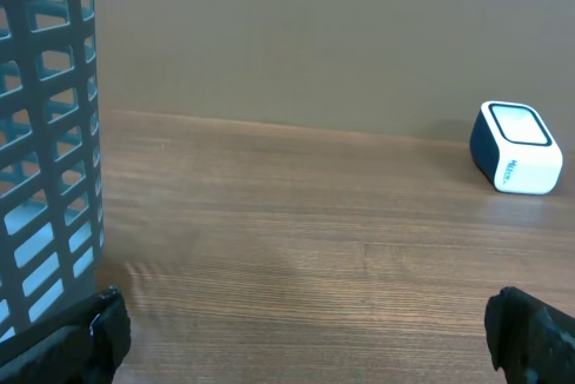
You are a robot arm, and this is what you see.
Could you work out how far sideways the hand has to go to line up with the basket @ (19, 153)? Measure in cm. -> left 13.5 centimeters
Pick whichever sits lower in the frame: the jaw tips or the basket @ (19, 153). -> the jaw tips
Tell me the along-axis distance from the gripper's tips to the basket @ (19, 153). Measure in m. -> 0.089 meters
